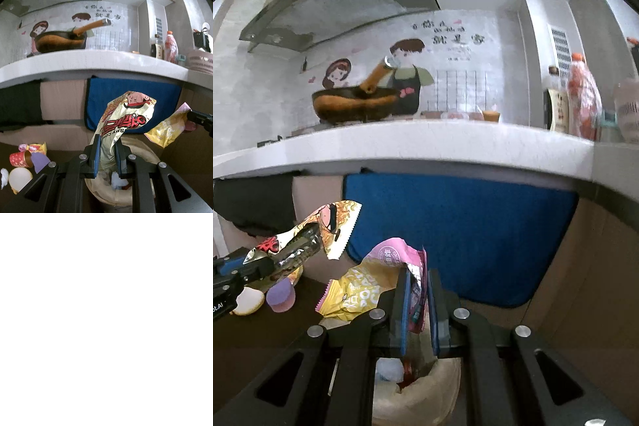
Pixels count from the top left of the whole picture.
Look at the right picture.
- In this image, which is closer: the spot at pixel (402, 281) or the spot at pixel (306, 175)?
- the spot at pixel (402, 281)
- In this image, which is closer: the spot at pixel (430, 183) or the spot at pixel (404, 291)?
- the spot at pixel (404, 291)
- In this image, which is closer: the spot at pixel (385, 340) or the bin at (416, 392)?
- the spot at pixel (385, 340)
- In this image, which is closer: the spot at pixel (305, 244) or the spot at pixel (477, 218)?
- the spot at pixel (305, 244)
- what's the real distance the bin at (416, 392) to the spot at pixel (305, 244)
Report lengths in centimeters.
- 24.0 centimetres
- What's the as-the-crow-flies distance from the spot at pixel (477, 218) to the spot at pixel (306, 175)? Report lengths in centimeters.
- 35.7 centimetres
